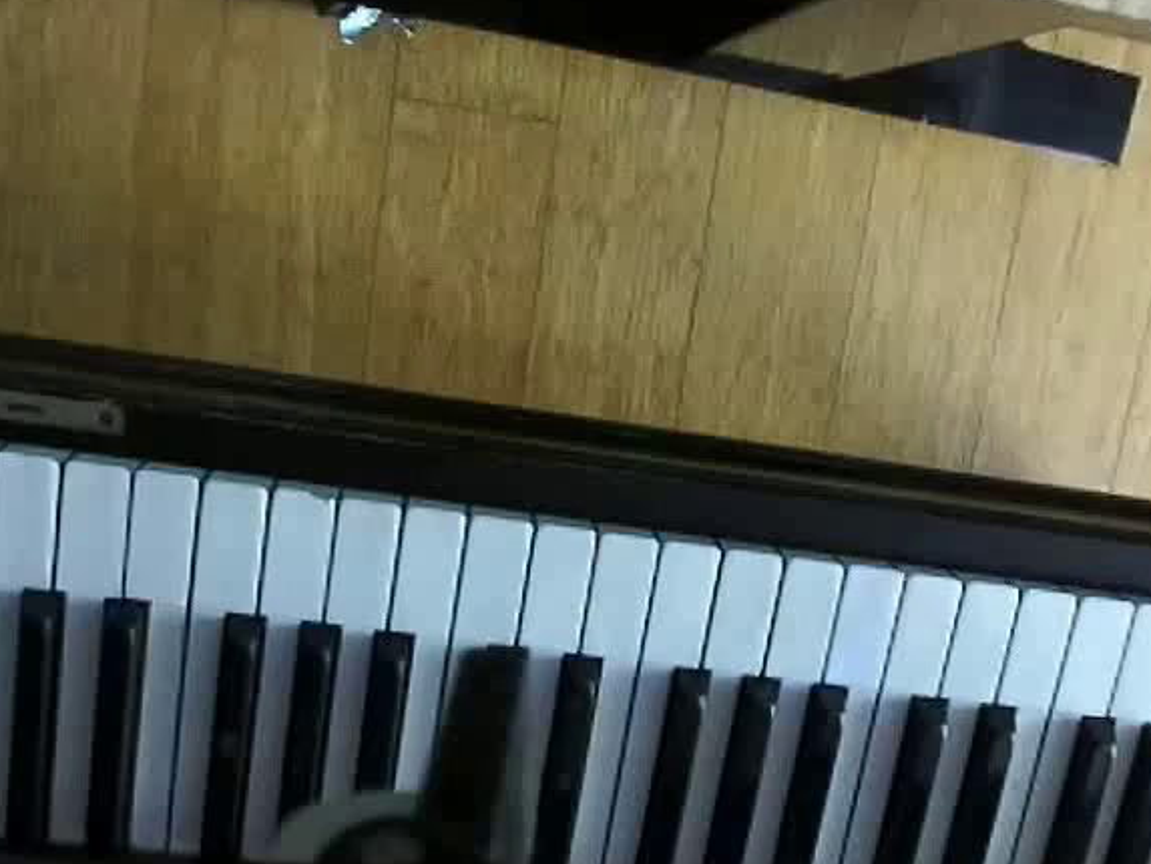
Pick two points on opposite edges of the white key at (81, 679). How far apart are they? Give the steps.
Real span ~ 14.5 cm
Opposite edges: (69, 845), (97, 460)
Apparent span = sqrt((97 - 69)**2 + (845 - 460)**2) = 386 px
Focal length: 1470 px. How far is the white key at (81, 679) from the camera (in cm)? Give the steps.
Depth = focal length * real span / apparent span = 1470 * 14.5 / 386 = 55.2 cm
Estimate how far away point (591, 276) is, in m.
1.277
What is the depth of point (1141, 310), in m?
1.327
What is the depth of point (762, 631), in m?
0.560
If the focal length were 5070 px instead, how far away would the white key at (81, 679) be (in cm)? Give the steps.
Depth = focal length * real span / apparent span = 5070 * 14.5 / 386 = 190.5 cm
